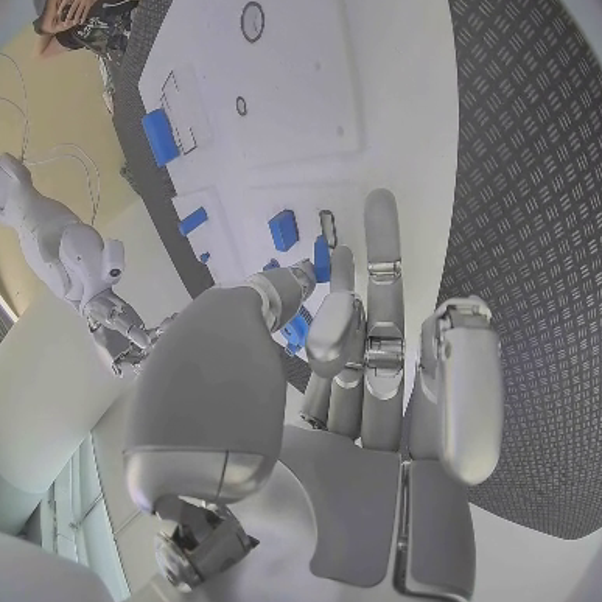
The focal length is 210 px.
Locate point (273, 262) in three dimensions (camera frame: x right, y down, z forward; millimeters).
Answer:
(-29, -32, 217)

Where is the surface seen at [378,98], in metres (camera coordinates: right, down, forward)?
(0.038, -0.078, 0.081)

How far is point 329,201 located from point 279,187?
0.146ft

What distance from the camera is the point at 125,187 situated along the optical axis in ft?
6.364

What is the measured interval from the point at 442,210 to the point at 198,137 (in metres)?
0.202

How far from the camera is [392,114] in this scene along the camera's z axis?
8.2 cm

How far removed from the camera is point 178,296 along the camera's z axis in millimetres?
1484

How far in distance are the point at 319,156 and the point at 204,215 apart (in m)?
0.179

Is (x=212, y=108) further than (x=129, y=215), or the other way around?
(x=129, y=215)

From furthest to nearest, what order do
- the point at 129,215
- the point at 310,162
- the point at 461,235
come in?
the point at 129,215, the point at 310,162, the point at 461,235

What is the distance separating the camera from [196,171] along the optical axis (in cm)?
22.5

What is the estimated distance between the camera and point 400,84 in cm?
7.2

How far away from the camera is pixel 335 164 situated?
11.5cm

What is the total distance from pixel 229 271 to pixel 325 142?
9.38 inches

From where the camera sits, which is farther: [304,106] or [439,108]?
[304,106]

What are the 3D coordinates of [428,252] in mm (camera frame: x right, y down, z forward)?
(74, -22, 109)

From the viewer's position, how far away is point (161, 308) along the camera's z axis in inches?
56.45

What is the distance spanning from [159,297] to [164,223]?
3.961ft

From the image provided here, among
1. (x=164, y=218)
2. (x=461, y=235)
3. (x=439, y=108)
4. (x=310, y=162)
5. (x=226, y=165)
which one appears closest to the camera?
(x=439, y=108)

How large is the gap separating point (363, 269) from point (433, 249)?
0.051 meters

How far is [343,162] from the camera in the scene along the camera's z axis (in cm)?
11.2

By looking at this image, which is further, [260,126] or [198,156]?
[198,156]

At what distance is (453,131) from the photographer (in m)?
0.070
